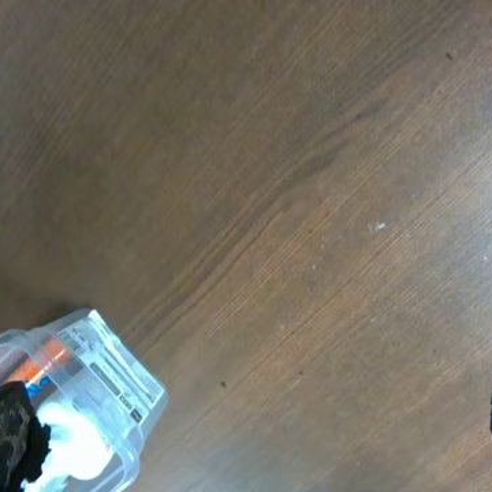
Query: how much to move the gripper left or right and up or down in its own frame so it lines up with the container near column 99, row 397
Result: Left by 0.106 metres, down by 0.161 metres.
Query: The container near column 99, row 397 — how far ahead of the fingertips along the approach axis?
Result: About 0.172 metres.
